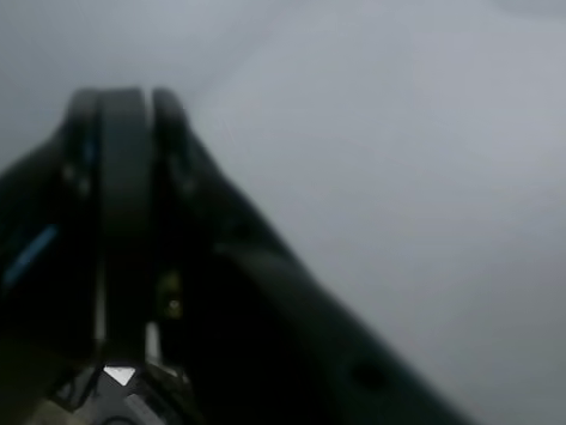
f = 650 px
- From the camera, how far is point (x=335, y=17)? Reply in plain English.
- 20 cm, roughly.
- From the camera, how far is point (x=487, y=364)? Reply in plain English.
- 20 cm, roughly.
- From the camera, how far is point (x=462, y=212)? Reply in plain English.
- 20 cm, roughly.
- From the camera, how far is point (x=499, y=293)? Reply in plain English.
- 20 cm, roughly.
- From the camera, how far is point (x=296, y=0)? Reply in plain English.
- 20 cm, roughly.
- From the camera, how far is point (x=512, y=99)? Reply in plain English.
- 20 cm, roughly.
